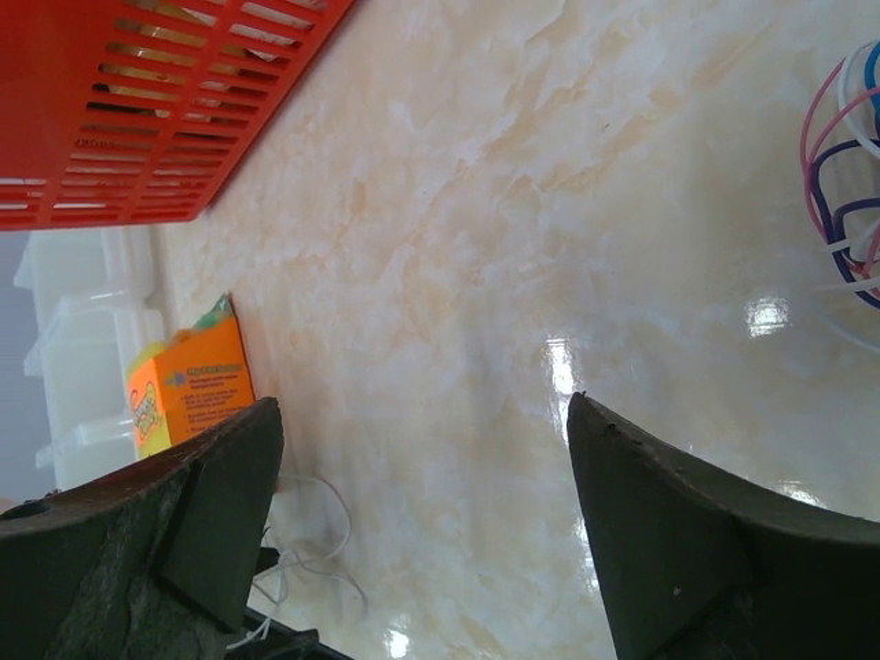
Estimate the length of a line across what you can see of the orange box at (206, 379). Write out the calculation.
Actual span ≈ 8.7 cm
Edges: (134, 413), (245, 361)
Apparent span = √((245 - 134)² + (413 - 361)²) = 123 px
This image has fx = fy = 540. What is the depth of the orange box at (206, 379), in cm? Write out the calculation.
Distance = focal length · actual span / apparent span = 540 · 8.7 / 123 = 38.2 cm
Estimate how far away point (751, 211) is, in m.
0.17
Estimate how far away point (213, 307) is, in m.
0.44
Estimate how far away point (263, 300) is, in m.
0.39
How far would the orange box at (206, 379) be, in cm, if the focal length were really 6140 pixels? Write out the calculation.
Distance = focal length · actual span / apparent span = 6140 · 8.7 / 123 = 434.3 cm
